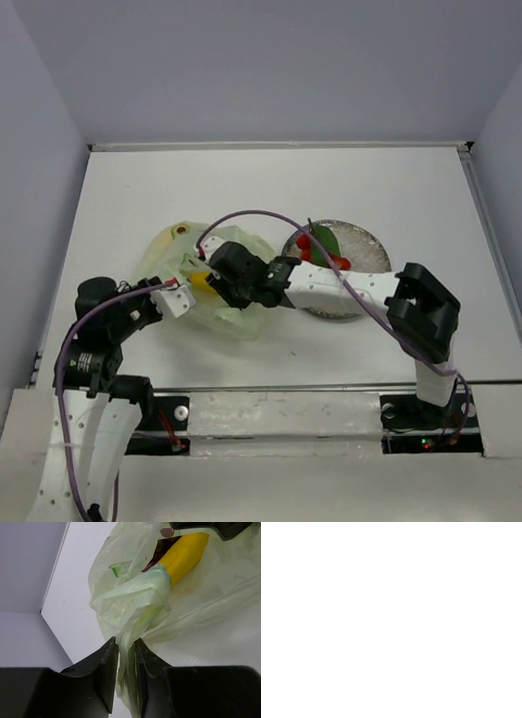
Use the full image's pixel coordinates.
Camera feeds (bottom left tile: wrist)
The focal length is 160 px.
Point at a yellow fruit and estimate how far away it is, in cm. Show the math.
Pixel: (185, 552)
Edges: (173, 544), (195, 565)
Span in the image = √((195 − 173)² + (565 − 544)²) = 30 px
Actual span ≈ 4.3 cm
Distance = focal length × actual span ÷ span in the image = 160 × 4.3 ÷ 30 = 22.9 cm
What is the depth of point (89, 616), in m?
0.463
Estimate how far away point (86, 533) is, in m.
0.476
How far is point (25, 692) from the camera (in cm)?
3.2
